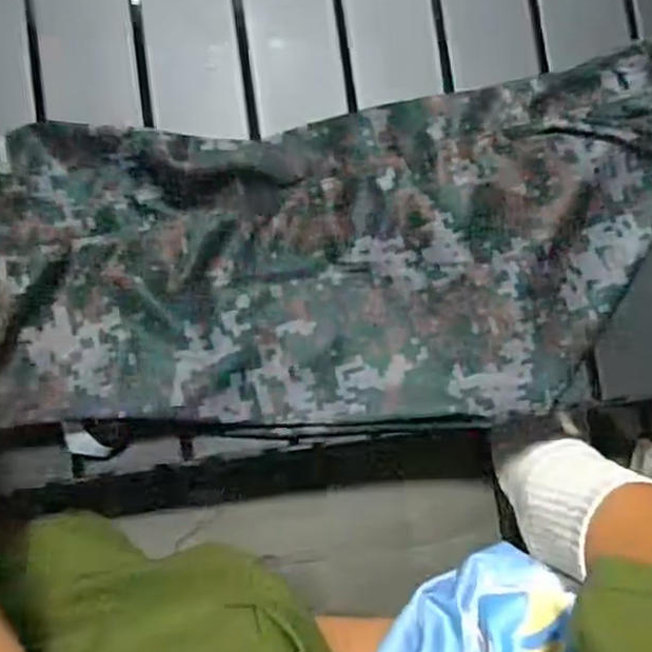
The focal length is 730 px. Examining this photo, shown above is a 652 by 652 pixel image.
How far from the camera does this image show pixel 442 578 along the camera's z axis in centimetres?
46.5

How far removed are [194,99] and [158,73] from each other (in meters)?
0.025

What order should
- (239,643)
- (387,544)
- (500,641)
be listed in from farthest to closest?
(387,544), (500,641), (239,643)

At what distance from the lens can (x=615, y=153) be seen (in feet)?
1.362

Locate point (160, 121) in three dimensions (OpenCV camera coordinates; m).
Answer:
(-0.093, -0.116, 0.418)

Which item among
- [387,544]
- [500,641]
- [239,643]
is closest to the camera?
[239,643]

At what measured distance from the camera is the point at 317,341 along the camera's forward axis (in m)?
0.409

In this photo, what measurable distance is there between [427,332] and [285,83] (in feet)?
0.541

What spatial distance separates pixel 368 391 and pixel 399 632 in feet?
0.468

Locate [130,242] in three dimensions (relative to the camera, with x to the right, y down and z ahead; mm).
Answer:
(-106, -45, 401)

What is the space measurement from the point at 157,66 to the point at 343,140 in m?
0.118

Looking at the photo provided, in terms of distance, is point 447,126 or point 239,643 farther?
point 447,126

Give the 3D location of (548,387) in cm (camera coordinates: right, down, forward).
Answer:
(12.4, 3.4, 40.0)

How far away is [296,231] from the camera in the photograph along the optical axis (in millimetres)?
408

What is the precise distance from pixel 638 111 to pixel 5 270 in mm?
360

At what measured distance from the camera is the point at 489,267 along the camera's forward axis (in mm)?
399

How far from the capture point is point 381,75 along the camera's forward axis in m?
0.425

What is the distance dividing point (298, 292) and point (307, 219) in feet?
0.134

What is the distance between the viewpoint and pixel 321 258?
1.345ft

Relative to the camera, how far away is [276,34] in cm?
42.4

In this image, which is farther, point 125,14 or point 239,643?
point 125,14

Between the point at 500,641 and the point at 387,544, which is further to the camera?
the point at 387,544

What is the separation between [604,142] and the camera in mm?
414
